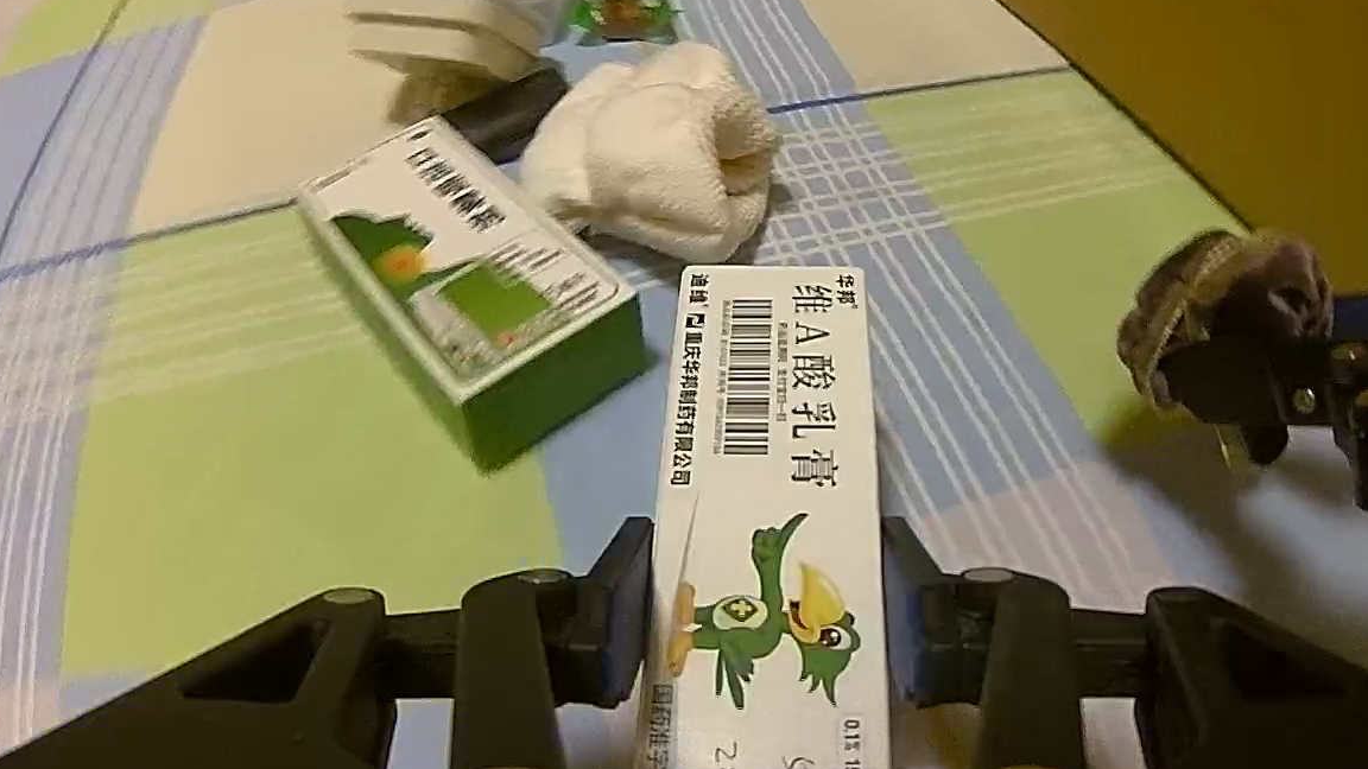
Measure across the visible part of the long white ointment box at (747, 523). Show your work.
Real size ≈ 3.6 cm
Endpoints: (656, 523), (881, 523)
Size in the image = 881 − 656 = 225 px
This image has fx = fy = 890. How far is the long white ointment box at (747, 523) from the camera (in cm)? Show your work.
Depth = focal length × real size ÷ size in the image = 890 × 3.6 ÷ 225 = 14.2 cm
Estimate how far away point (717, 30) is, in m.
0.361
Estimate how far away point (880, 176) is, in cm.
30.5
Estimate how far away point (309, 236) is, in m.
0.258
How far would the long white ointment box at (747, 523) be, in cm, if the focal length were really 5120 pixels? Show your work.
Depth = focal length × real size ÷ size in the image = 5120 × 3.6 ÷ 225 = 81.9 cm
